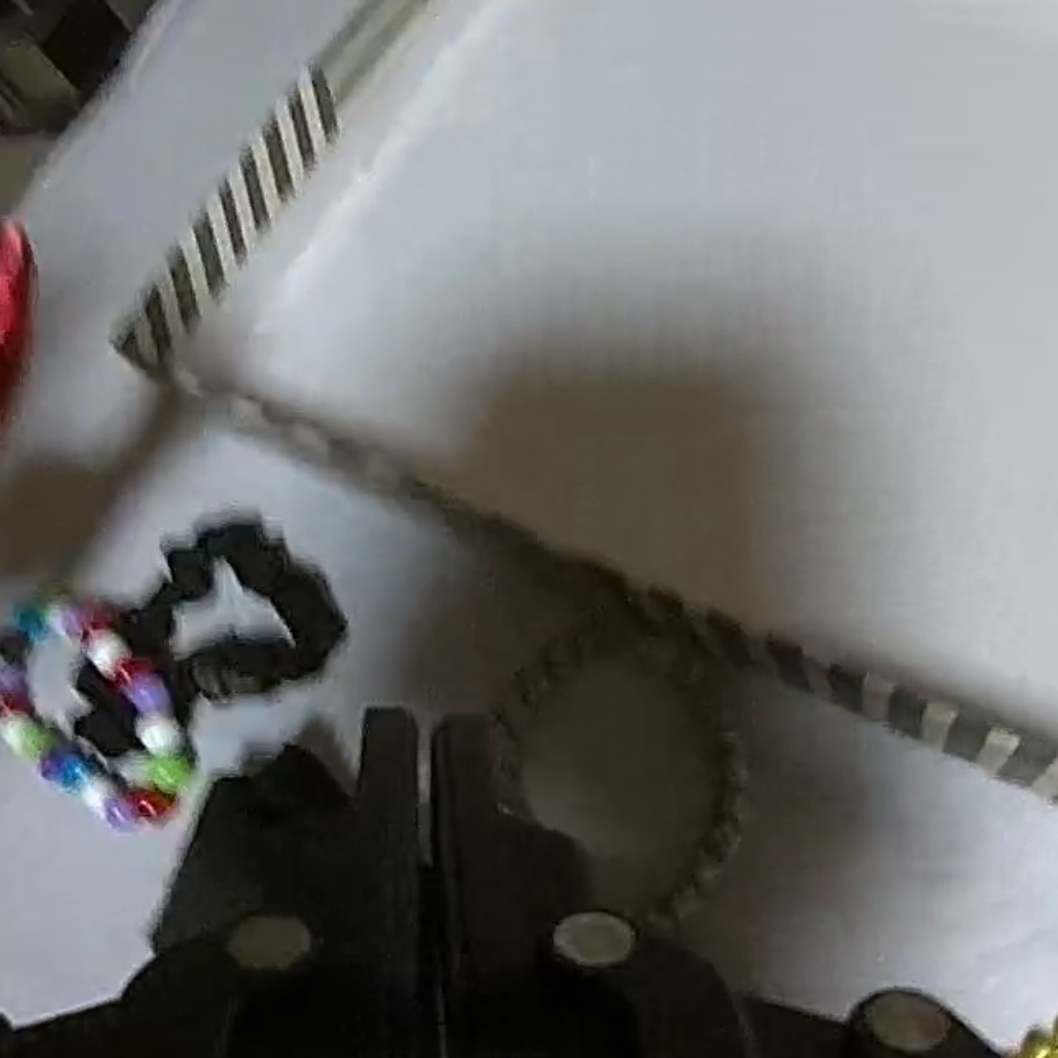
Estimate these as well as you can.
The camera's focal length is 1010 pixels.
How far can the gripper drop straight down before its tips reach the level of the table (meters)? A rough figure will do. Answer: 0.07 m
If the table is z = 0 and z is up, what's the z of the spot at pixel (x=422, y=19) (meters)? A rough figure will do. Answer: 0.02 m
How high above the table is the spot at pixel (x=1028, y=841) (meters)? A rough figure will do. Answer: 0.00 m
